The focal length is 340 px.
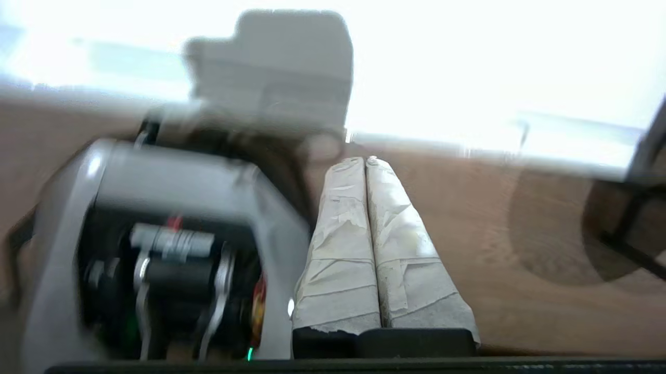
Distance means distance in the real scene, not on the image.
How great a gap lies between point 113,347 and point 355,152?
61.2cm

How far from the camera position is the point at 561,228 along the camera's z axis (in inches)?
32.89

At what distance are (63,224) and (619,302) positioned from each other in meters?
1.31

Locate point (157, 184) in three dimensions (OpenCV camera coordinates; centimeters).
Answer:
(-26.8, -0.9, 50.6)

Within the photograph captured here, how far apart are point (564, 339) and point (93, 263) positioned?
1183mm

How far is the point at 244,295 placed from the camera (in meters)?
0.66

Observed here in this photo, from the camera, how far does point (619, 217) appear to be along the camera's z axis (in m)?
0.84

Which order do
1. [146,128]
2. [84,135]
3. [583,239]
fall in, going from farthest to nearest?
1. [583,239]
2. [84,135]
3. [146,128]

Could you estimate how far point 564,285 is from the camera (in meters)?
0.90

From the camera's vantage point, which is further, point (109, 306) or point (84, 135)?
point (84, 135)

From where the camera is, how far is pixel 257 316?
63.6 cm

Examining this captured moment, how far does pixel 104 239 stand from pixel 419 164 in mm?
632

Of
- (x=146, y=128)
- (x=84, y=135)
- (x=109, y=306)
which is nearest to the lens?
(x=146, y=128)

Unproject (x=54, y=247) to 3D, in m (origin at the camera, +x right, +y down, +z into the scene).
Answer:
(-0.455, 0.093, 0.539)

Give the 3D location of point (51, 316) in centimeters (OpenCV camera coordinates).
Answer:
(-48.9, 21.8, 57.3)

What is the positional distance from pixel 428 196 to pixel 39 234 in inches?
29.56

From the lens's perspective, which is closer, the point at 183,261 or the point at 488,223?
the point at 183,261

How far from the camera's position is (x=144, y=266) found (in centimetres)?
60.9

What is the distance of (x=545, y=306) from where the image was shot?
3.011 ft

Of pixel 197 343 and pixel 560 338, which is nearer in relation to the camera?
pixel 197 343

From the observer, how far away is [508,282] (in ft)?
2.92

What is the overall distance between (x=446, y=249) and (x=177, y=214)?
628 millimetres

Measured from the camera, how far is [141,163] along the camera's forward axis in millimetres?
495
